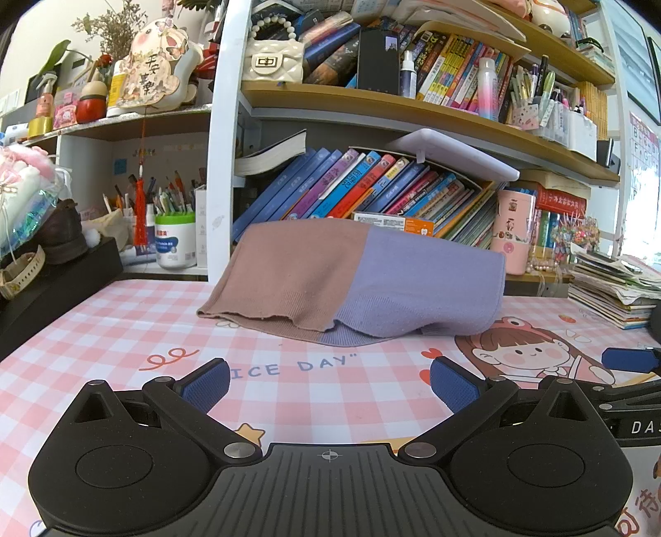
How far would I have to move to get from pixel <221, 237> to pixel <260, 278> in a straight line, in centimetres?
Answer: 11.4 cm
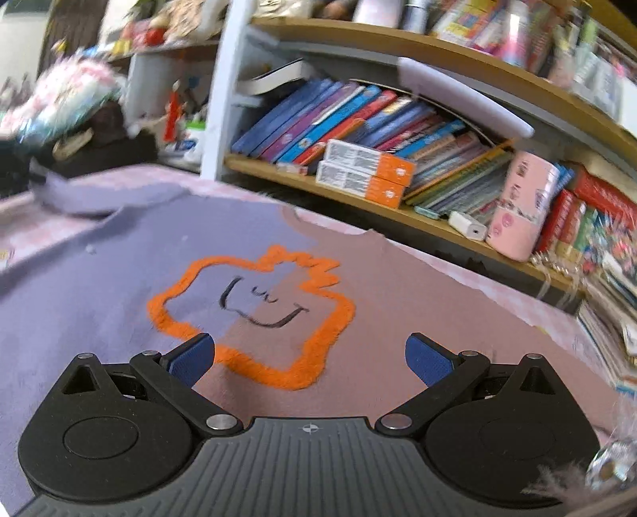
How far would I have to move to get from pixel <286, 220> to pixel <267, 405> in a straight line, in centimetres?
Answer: 27.9 cm
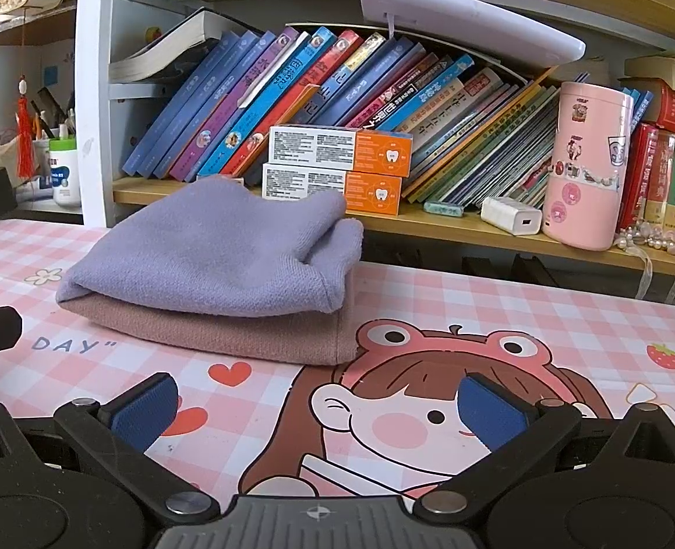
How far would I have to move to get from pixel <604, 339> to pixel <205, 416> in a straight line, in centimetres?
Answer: 30.3 cm
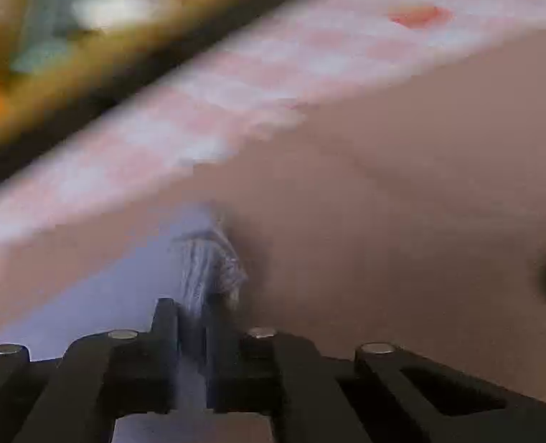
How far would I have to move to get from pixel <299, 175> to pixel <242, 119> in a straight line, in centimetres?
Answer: 7.1 cm
